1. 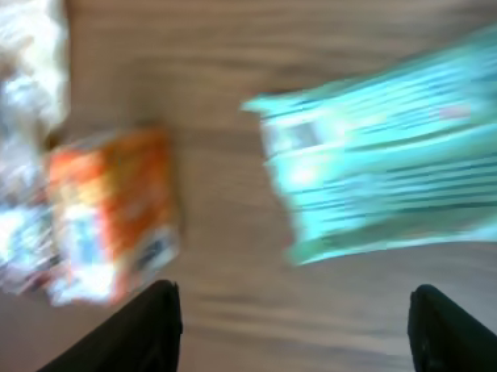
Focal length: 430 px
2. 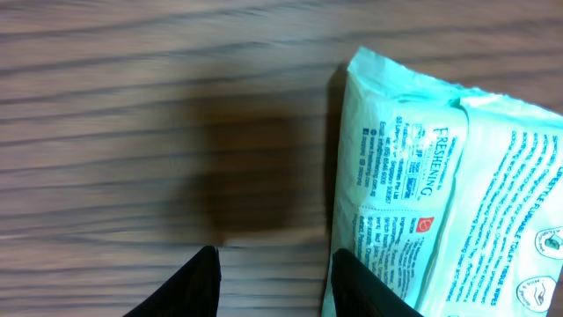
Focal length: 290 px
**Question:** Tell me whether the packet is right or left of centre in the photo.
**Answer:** right

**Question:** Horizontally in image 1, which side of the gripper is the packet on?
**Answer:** right

